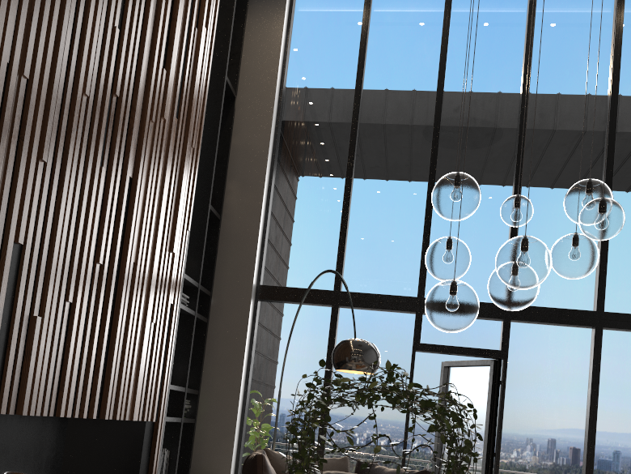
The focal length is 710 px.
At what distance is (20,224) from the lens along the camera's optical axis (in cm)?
345

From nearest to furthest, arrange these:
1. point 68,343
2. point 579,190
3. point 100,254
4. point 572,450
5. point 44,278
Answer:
point 579,190 → point 44,278 → point 68,343 → point 100,254 → point 572,450

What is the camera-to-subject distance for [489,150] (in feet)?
25.2

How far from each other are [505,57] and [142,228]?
15.4 ft

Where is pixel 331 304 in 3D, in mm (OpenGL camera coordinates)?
(164, -694, -7332)

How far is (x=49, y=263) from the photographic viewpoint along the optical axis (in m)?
3.74

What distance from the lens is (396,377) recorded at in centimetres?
132

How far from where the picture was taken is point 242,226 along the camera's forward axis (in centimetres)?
751

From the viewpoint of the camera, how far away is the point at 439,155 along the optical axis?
25.3 ft

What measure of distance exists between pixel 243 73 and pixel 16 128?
187 inches

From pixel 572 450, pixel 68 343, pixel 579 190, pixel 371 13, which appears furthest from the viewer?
pixel 371 13

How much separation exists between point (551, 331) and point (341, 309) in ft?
6.87

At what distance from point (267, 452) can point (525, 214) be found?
280cm

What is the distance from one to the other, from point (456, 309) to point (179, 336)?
420 cm

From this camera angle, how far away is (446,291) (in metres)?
3.13

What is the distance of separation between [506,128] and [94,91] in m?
4.79

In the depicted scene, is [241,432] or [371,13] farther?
[371,13]

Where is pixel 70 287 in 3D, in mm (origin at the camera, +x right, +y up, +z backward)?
(-1390, -280, -3965)

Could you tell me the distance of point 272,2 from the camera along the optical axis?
814 centimetres

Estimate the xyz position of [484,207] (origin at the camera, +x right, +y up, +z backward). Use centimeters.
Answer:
(173, 28, -751)

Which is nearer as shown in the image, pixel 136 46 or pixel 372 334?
pixel 136 46

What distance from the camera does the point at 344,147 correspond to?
7.89 m

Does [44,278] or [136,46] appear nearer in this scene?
[44,278]
